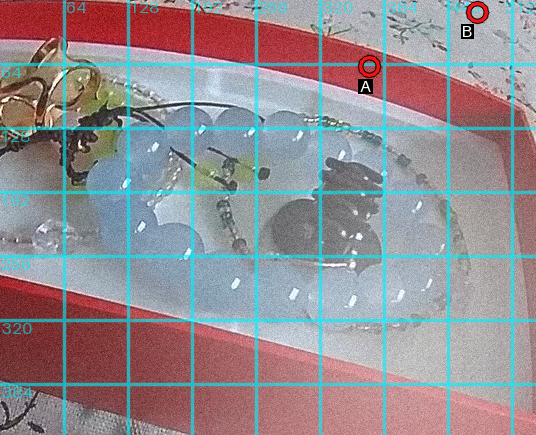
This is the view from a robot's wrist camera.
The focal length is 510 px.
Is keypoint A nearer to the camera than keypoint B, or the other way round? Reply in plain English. Keypoint A is the nearer one.
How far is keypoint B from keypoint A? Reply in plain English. ~180 millimetres
